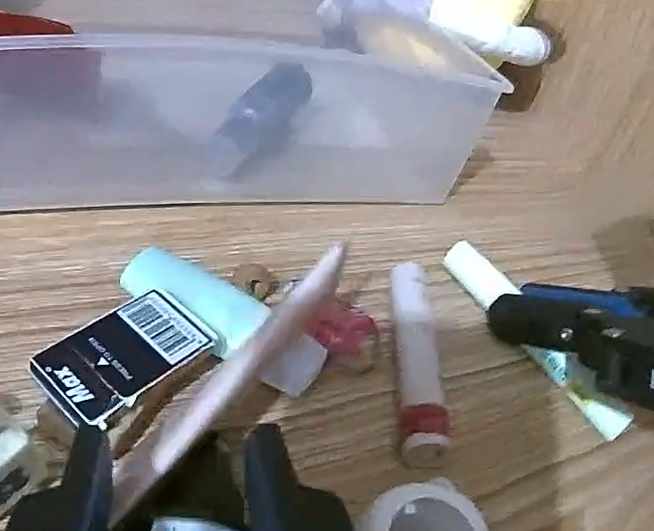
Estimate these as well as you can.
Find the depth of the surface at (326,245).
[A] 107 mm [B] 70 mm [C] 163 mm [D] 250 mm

D

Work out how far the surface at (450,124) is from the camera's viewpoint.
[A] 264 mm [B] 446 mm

A

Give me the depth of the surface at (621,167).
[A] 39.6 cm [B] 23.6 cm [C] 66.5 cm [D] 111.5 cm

A

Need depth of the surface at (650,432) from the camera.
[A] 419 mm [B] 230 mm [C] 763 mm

B

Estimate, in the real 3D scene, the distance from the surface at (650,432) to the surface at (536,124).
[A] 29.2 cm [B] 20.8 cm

A

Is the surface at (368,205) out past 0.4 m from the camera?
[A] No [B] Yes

A

